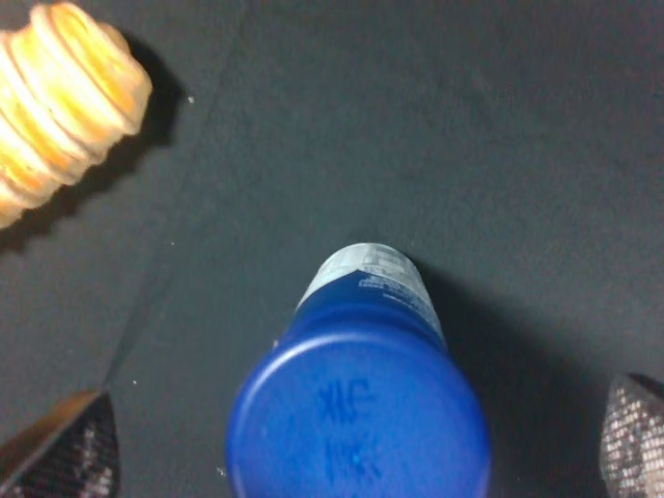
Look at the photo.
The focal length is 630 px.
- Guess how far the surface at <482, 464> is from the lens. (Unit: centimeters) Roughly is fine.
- 12cm.
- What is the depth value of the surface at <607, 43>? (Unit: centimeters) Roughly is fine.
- 28cm.
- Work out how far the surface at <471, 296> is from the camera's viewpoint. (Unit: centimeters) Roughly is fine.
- 29cm.
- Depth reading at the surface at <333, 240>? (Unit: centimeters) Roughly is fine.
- 30cm.
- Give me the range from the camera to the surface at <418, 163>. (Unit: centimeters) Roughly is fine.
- 29cm.
